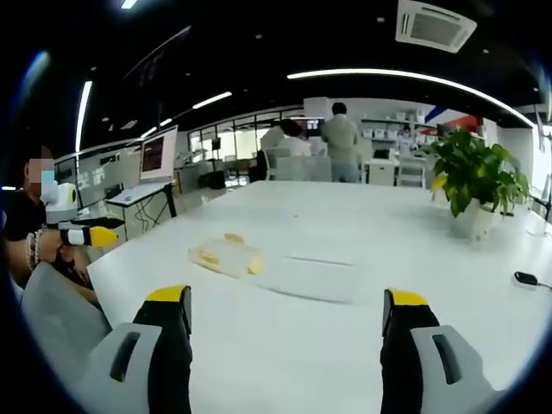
Please identify which of point (x=250, y=153) and point (x=282, y=209) is nearest the camera. Answer in a sentence. Answer: Looking at point (x=250, y=153) and point (x=282, y=209), the camera sits closer to point (x=282, y=209).
How far back from the lens is point (x=354, y=130)? A rough figure will do. Answer in a sentence. Answer: Measured from the camera, point (x=354, y=130) is 7 feet away.
For this photo, is point (x=415, y=282) or point (x=308, y=109) closer to the camera? Answer in a sentence. Answer: Between point (x=415, y=282) and point (x=308, y=109), the lens is nearest to point (x=415, y=282).
Compute the depth of point (x=388, y=77) in camera coordinates. A rough figure will do. Answer in a sentence. Answer: From where the picture was taken, point (x=388, y=77) is about 11 feet away.
Depth estimate for point (x=439, y=195), please. A rough figure will do. Answer in a sentence. Answer: Point (x=439, y=195) is at a depth of 2 feet.
